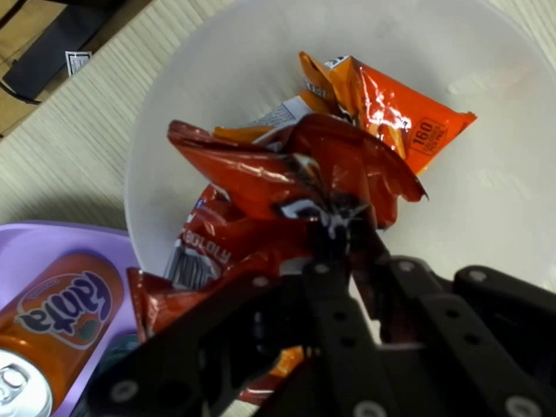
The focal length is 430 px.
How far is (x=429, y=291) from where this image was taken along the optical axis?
0.117m

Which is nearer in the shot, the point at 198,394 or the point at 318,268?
the point at 198,394

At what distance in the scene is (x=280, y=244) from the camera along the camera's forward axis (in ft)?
0.512

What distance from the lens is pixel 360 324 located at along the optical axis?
97 millimetres

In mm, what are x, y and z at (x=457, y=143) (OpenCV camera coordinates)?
(104, -38, 256)

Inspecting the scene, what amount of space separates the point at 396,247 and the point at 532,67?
12.7 centimetres

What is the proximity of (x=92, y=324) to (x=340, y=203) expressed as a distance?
18.5 cm

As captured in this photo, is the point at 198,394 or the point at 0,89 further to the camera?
the point at 0,89

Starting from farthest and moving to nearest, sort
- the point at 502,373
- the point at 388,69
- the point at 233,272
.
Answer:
the point at 388,69 → the point at 233,272 → the point at 502,373

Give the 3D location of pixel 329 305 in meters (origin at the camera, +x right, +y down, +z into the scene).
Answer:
(0.012, 0.023, 0.103)

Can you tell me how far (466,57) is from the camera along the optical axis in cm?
22.2

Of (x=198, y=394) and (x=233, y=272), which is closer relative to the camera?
(x=198, y=394)

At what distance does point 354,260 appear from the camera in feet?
0.505

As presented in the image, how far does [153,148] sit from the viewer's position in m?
0.201

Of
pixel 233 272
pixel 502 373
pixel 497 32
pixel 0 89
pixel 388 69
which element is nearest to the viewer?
pixel 502 373

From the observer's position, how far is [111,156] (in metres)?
0.274

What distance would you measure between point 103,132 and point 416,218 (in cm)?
20.4

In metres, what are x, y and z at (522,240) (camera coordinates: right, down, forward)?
(0.121, 0.016, 0.220)

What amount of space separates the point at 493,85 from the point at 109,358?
11.46 inches

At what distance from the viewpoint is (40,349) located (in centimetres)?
21.3

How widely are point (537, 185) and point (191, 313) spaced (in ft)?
0.614

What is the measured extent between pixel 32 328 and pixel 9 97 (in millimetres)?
975

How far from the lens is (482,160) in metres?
0.244
